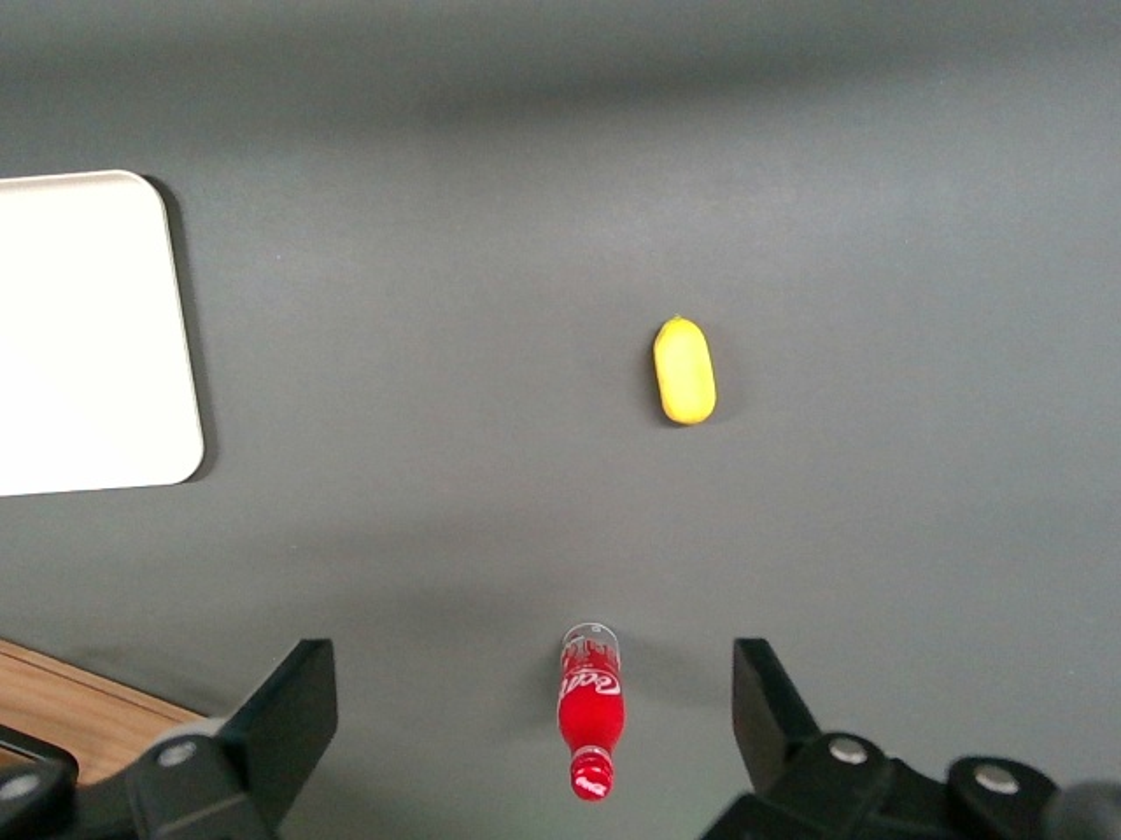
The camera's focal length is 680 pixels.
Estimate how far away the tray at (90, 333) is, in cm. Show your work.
Real size ~ 26.8 cm
Edges: (85, 173), (106, 488)
Size in the image = sqrt((106 - 85)**2 + (488 - 173)**2) = 316 px
Depth = focal length * real size / size in the image = 680 * 26.8 / 316 = 57.7 cm
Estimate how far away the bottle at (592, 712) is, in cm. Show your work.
Real size ~ 5.2 cm
Edges: (557, 712), (626, 712)
Size in the image = 626 - 557 = 69 px
Depth = focal length * real size / size in the image = 680 * 5.2 / 69 = 51.2 cm
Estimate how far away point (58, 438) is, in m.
0.587
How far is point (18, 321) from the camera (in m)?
0.571
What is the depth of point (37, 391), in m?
0.581
